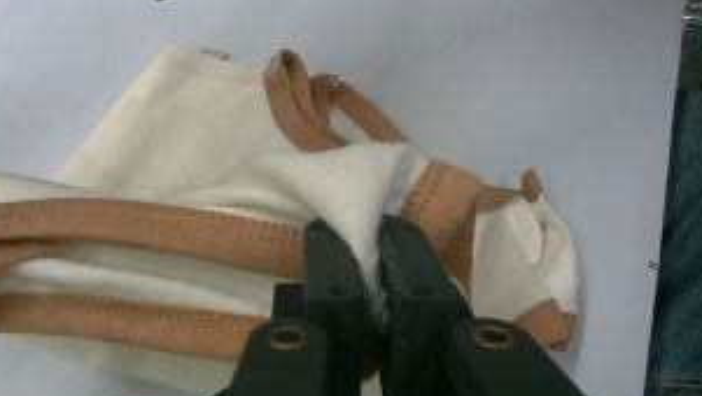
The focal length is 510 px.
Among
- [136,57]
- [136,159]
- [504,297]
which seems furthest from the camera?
[136,57]

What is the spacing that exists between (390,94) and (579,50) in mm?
88

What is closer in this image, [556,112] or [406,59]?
[556,112]

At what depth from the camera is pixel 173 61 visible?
0.272 meters

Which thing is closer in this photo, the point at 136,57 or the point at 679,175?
the point at 679,175

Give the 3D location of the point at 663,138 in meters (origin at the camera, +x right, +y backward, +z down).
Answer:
(0.123, -0.209, -0.023)

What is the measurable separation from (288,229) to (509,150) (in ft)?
0.416

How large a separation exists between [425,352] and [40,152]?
25.4cm

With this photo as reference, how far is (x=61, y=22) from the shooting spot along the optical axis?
1.044ft

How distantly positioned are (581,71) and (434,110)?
0.067m

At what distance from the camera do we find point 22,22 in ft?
1.067

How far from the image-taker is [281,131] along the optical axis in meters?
0.234

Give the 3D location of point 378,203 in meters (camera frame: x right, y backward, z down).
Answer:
(0.006, -0.119, 0.001)

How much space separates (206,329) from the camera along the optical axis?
12.1 cm

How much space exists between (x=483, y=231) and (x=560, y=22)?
0.412 ft

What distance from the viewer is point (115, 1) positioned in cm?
32.1

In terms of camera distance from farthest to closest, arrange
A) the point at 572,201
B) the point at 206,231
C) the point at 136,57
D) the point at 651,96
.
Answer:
the point at 136,57, the point at 651,96, the point at 572,201, the point at 206,231

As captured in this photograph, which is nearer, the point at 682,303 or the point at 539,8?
the point at 682,303

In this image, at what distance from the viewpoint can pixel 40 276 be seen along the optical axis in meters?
0.129

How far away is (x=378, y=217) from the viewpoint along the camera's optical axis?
4.57 inches

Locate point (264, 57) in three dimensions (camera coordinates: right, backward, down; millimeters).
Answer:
(-46, -271, -75)

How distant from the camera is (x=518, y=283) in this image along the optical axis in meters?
0.164

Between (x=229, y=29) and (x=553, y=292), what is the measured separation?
221 millimetres
